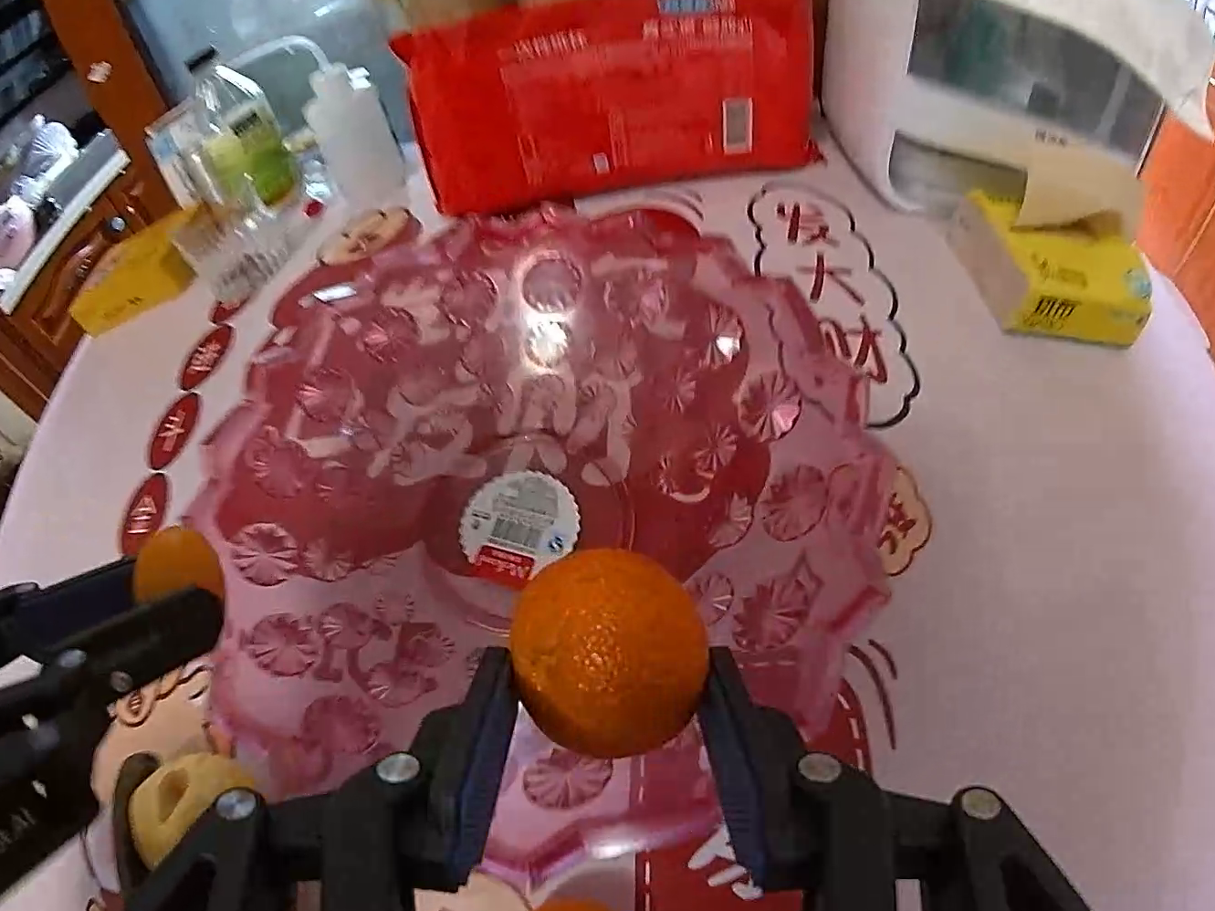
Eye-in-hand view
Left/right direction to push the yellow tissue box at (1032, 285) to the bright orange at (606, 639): left.
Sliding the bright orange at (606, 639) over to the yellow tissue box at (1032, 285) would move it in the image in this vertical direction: up.
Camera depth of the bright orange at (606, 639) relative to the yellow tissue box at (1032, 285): closer.
